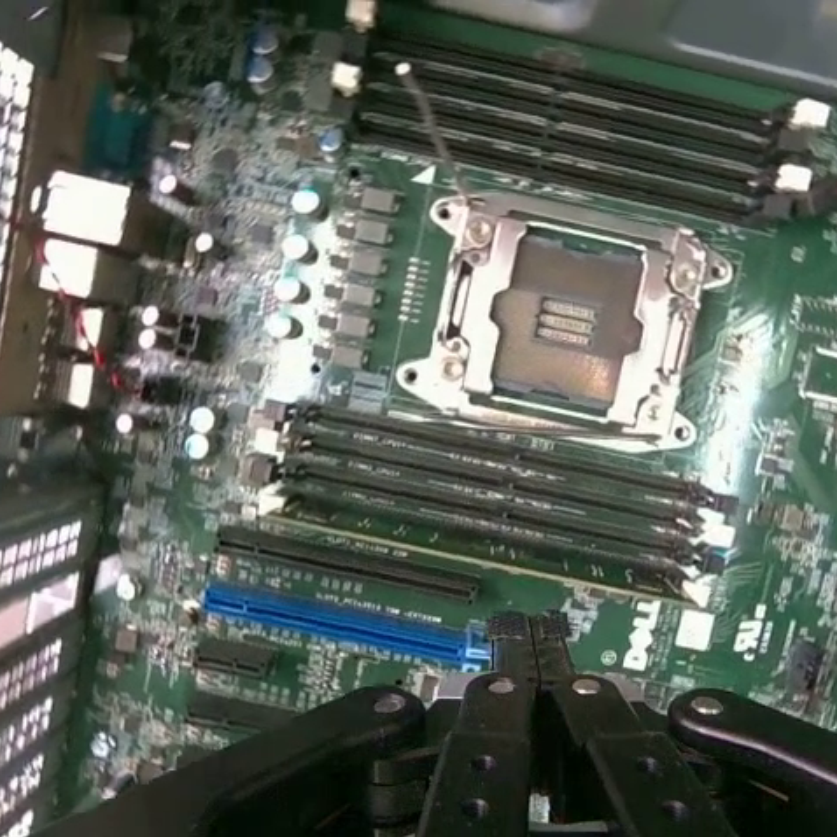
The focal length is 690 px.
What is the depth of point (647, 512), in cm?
23.5
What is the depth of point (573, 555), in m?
0.238
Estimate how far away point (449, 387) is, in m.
0.234
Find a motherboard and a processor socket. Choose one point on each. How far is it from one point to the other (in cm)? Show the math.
Motherboard: at (494, 333), depth ≈ 22.9 cm
Processor socket: at (564, 328), depth ≈ 23.3 cm
Offset across the image ≈ 2.4 cm
Depth offset = 23.3 - 22.9 = 0.4 cm
Distance = √(offset across the image² + depth offset²) = √(2.4² + 0.4²) = 2.4 cm
